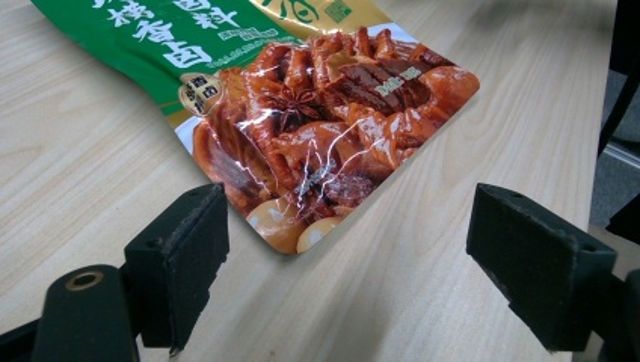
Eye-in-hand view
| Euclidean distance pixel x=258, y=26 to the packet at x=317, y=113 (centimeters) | 8.0 |
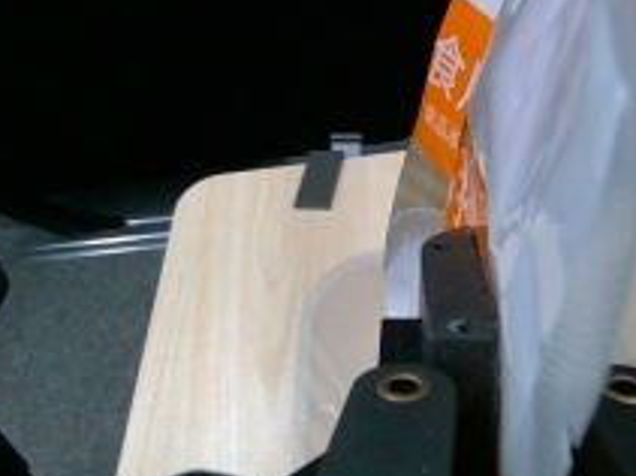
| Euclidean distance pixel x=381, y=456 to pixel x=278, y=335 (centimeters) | 26.8 |
